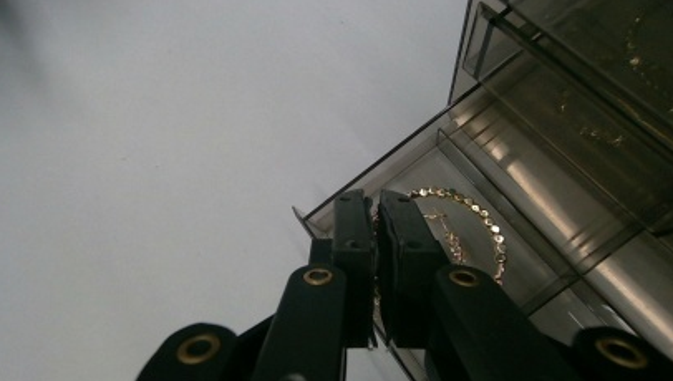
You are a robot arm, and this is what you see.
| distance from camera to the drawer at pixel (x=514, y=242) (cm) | 14 |
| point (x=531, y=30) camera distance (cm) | 9 |
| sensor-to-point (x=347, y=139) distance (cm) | 17 |
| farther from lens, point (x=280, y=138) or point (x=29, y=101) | point (x=29, y=101) |
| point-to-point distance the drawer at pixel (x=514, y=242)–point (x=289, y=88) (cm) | 13 |
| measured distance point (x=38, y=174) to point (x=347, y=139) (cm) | 18 |
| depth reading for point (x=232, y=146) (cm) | 18 |
